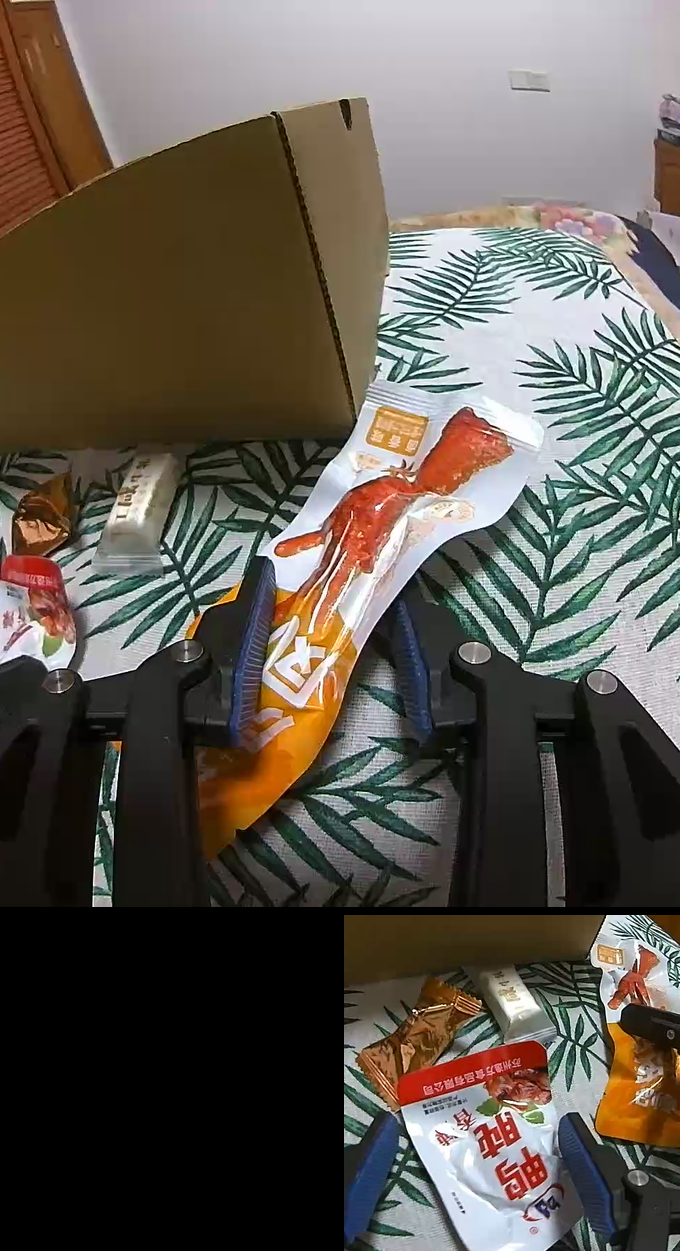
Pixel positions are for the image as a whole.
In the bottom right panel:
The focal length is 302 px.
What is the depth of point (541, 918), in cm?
17.5
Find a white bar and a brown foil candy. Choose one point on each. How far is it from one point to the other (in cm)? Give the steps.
White bar: at (516, 1003), depth ≈ 16.2 cm
Brown foil candy: at (423, 1036), depth ≈ 13.8 cm
Offset in the image plane ≈ 4.9 cm
Depth offset = 16.2 − 13.8 = 2.4 cm
Total distance = √(offset in the image plane² + depth offset²) = √(4.9² + 2.4²) = 5.5 cm
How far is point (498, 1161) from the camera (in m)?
0.112
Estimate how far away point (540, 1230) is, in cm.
9.8
